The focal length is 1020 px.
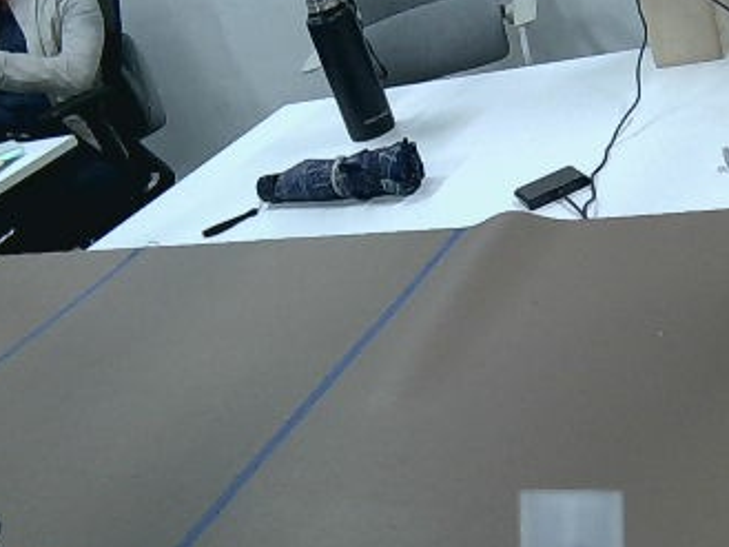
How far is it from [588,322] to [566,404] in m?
0.088

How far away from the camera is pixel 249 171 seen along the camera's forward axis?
5.179ft

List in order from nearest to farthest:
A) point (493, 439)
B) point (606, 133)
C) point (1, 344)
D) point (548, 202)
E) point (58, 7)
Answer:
1. point (493, 439)
2. point (1, 344)
3. point (548, 202)
4. point (606, 133)
5. point (58, 7)

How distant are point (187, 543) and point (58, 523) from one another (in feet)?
0.395

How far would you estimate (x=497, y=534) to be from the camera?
0.513 meters

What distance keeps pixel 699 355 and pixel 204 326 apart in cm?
44.1

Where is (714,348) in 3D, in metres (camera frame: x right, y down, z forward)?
(0.204, 0.044, 0.577)

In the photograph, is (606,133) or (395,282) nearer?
(395,282)

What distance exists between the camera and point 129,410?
79.2 cm

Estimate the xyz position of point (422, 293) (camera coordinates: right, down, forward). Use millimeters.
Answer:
(44, 15, 780)

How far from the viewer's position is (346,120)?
4.944 ft

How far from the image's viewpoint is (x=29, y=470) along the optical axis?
2.511ft

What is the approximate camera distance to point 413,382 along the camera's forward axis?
2.207ft

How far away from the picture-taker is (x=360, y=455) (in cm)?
62.2

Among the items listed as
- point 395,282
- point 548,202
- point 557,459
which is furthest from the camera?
point 548,202

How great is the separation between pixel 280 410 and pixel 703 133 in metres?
0.639

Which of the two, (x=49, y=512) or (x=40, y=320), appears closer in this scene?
(x=49, y=512)

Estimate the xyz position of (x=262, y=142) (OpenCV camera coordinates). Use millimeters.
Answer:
(-161, -210, 1687)

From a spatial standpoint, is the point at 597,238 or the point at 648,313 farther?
the point at 597,238

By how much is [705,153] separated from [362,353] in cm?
52.2

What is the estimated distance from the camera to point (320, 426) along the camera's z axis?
67.0 centimetres

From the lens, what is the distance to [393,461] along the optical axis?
60.4 cm

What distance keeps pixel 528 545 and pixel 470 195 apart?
1050 millimetres
